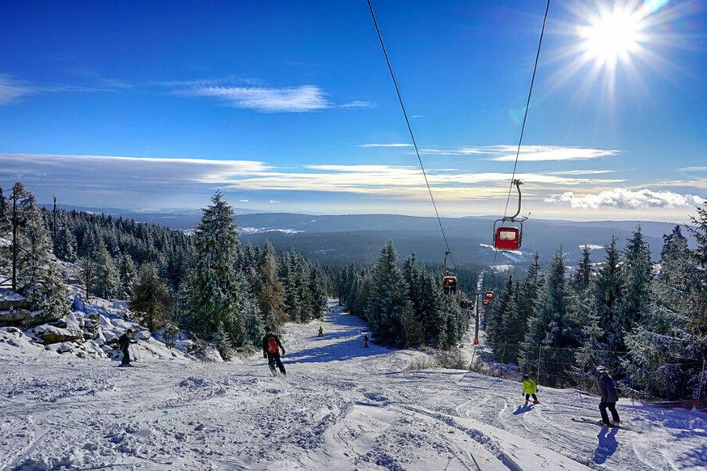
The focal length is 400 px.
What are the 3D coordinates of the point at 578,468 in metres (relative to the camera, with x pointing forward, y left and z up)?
(6.98, -4.06, -4.19)

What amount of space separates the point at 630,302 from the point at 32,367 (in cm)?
2999

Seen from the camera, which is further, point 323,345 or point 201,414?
point 323,345

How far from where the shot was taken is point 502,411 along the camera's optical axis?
11228mm

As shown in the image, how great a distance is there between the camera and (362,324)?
59303 mm

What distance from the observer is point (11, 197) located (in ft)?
89.7

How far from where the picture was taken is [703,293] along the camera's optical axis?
15486mm

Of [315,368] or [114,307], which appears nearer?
[315,368]

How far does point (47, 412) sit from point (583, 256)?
40.8 metres

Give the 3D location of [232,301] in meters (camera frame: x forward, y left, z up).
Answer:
(29.23, 8.78, -4.83)

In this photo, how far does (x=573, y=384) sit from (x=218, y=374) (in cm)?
2163

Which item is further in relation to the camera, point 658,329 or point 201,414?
point 658,329

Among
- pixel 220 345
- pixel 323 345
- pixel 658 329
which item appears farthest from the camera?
pixel 323 345

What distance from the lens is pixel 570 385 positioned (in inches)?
928

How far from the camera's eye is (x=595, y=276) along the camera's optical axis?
2662cm

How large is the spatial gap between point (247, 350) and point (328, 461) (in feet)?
88.0

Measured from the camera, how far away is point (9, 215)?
147ft

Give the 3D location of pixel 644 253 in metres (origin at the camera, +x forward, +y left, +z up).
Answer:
(27.03, -20.12, -1.29)

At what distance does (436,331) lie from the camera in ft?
134

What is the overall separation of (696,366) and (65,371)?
22490 millimetres

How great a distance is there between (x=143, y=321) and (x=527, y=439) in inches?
1093

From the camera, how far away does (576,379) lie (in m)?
21.4

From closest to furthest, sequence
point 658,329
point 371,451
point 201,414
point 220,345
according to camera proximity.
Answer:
point 371,451
point 201,414
point 658,329
point 220,345
